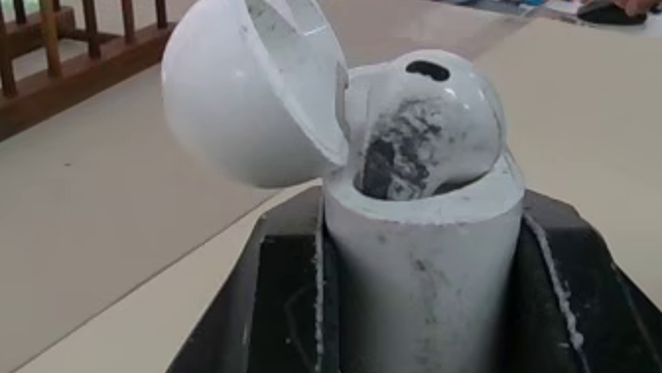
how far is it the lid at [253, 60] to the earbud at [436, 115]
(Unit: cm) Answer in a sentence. Going straight from the lid at [253, 60] to the earbud at [436, 115] covers 2.1 cm.
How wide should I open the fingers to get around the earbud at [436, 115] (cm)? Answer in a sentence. Measured across, the earbud at [436, 115] comes to 1.5 cm.
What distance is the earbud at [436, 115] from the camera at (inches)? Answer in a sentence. The camera is separated from the earbud at [436, 115] by 3.0 in.
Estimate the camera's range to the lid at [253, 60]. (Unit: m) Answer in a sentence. In this image, the depth of the lid at [253, 60] is roughly 0.066 m.
